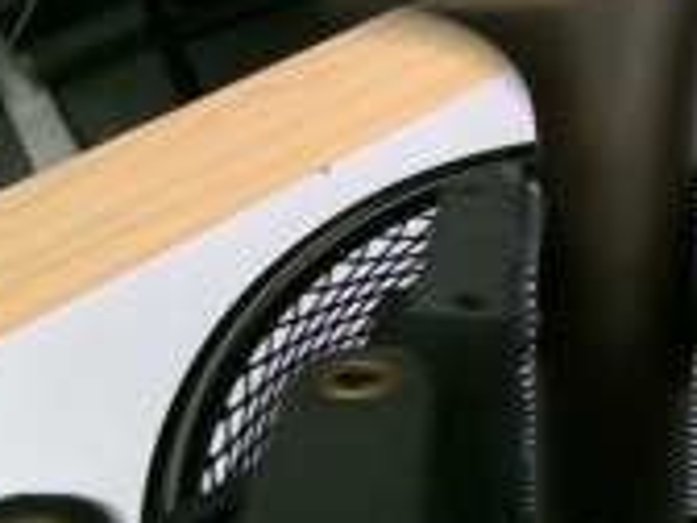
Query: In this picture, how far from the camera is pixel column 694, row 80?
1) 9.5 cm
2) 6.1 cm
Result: 1
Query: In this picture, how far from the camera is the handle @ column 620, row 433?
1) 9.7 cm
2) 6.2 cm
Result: 1
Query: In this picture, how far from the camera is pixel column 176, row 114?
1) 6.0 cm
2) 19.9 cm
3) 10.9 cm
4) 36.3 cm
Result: 4
